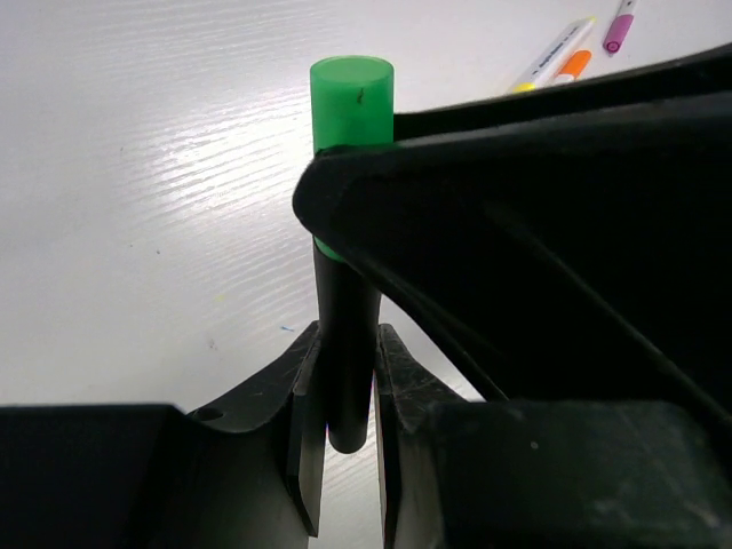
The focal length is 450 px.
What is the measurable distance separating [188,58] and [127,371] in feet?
0.491

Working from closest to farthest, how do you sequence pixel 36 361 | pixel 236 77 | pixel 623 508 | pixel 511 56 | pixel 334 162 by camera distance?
pixel 623 508 < pixel 334 162 < pixel 36 361 < pixel 236 77 < pixel 511 56

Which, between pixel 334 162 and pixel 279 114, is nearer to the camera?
pixel 334 162

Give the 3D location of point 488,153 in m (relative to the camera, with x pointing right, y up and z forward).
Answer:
(0.017, 0.018, 0.065)

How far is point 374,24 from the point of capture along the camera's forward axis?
0.259 m

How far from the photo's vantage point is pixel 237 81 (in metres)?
0.224

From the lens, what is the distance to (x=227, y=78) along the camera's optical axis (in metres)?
0.222

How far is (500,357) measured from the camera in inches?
3.10

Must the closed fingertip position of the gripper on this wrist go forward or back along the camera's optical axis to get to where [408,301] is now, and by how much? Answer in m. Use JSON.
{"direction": "back", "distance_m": 0.068}

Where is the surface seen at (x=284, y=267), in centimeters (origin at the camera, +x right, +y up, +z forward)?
(-4.3, 0.7, 22.4)

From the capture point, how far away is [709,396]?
6.4 centimetres

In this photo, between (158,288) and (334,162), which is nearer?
(334,162)

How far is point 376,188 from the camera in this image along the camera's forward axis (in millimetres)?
75

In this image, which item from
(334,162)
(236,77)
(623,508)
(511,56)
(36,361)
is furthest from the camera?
(511,56)

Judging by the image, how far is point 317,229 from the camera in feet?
0.274

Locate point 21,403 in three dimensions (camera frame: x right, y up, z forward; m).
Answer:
(-0.139, -0.049, 0.176)

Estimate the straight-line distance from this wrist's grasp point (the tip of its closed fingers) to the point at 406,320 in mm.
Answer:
100

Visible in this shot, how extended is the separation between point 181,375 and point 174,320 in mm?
25

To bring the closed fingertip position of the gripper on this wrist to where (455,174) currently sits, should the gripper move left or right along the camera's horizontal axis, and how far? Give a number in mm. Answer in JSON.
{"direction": "right", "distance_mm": 19}

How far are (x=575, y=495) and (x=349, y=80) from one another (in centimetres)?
7.2

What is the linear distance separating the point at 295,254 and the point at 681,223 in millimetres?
187

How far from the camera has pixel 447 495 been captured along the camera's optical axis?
1.20 inches

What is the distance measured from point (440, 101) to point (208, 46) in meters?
0.134

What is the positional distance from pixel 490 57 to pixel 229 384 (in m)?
0.257

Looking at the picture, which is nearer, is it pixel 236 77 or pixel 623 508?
pixel 623 508

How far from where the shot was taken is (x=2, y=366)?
0.175 m

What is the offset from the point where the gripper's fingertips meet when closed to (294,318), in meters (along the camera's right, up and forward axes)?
(-0.031, -0.002, 0.074)
